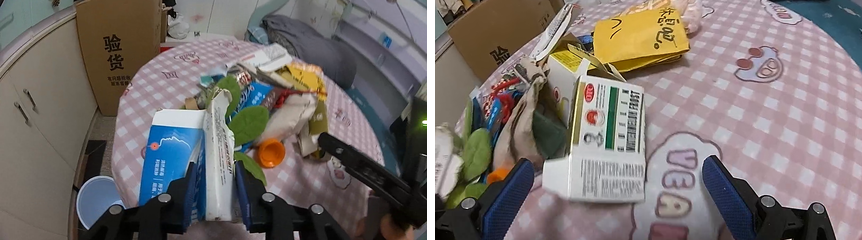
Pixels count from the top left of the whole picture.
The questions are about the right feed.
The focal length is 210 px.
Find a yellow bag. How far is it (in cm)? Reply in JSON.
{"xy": [641, 40], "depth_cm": 18.9}
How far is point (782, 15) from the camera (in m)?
0.209
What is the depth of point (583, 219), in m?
0.122
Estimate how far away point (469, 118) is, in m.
0.175
